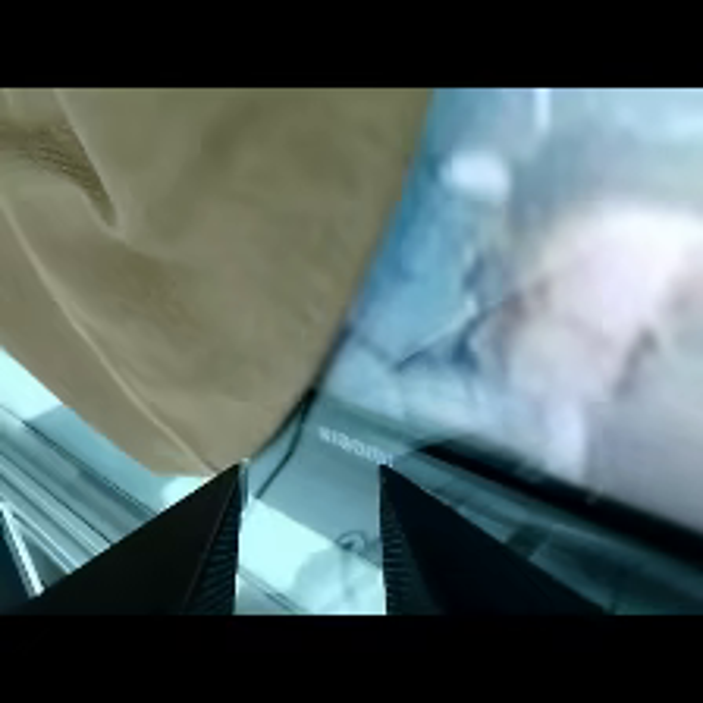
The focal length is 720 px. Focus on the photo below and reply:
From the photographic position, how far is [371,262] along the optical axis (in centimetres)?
17.9

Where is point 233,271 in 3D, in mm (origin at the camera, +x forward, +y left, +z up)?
(217, 22, 36)

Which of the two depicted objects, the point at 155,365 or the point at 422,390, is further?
the point at 155,365

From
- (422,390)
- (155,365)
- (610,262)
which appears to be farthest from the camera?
(155,365)

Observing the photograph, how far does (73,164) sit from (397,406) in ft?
0.466

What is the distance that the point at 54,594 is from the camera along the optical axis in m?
0.127

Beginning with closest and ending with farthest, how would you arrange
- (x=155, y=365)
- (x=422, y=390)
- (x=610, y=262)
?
1. (x=610, y=262)
2. (x=422, y=390)
3. (x=155, y=365)

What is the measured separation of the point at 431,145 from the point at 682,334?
0.204 ft

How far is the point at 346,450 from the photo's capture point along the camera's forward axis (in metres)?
0.221

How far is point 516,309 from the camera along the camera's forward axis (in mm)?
154

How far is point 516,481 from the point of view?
17.6 centimetres

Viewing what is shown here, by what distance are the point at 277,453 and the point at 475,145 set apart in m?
0.136

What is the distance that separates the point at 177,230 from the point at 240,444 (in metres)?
0.082

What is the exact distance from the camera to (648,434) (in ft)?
0.473

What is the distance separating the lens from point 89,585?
0.129 metres

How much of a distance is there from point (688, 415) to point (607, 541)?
0.133ft

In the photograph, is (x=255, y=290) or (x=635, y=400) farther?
(x=255, y=290)

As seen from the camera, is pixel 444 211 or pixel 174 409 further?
pixel 174 409

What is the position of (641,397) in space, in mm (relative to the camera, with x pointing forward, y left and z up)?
(141, -66, -1)

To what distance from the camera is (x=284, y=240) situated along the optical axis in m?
0.195

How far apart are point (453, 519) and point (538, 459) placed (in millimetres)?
25

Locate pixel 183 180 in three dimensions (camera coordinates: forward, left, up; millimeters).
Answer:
(208, 35, 61)

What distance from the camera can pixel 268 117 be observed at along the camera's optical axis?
0.587 ft
